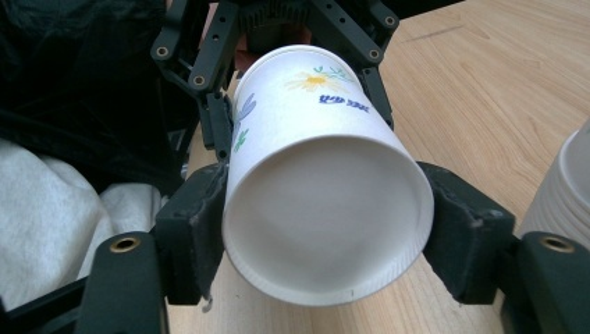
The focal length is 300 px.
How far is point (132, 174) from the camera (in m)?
0.34
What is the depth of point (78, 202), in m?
0.24
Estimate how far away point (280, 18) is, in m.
0.17
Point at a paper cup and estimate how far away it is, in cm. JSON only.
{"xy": [330, 203], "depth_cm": 7.6}
